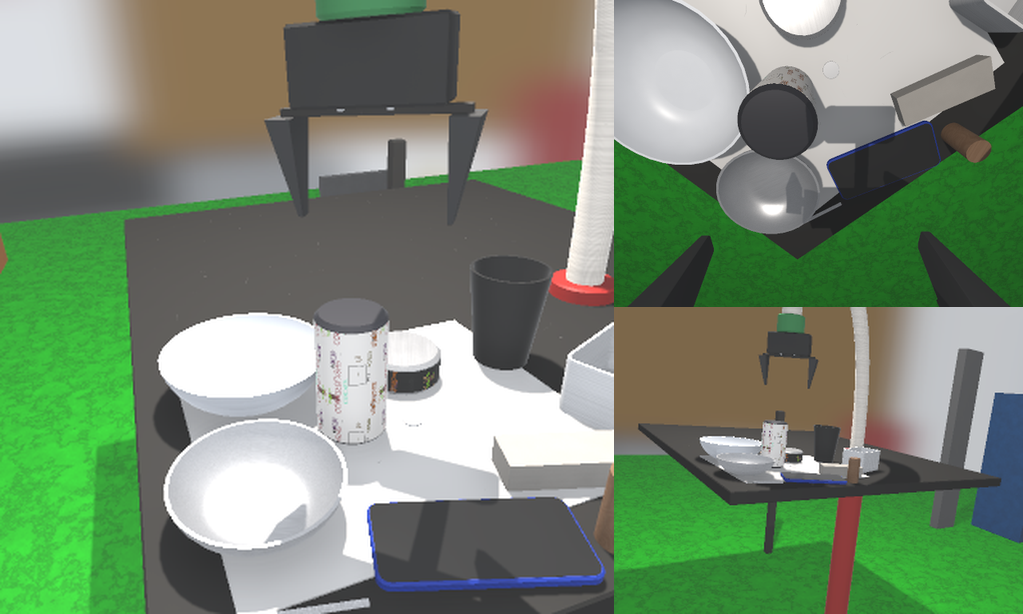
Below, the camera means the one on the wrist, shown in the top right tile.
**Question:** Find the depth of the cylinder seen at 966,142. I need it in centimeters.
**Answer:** Its depth is about 28.8 cm.

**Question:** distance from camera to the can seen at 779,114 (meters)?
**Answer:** 0.193 m or so.

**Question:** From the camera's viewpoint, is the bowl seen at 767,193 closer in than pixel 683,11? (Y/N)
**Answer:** N

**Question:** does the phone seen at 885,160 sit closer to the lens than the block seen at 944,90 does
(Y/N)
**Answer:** N

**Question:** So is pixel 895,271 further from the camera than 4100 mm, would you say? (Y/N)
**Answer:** N

